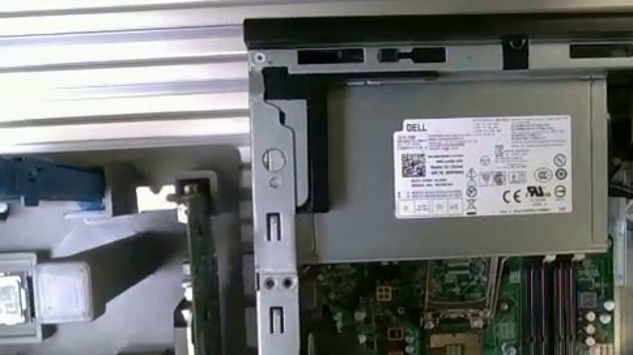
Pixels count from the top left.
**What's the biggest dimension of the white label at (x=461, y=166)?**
That's around 77 mm.

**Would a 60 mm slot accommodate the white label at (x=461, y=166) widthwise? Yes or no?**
Yes.

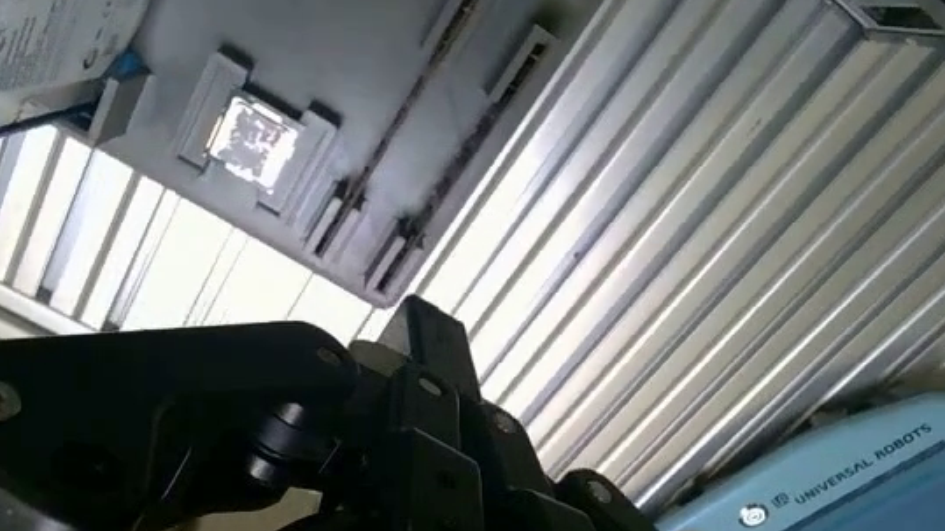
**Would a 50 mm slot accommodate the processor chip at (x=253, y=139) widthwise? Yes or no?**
Yes.

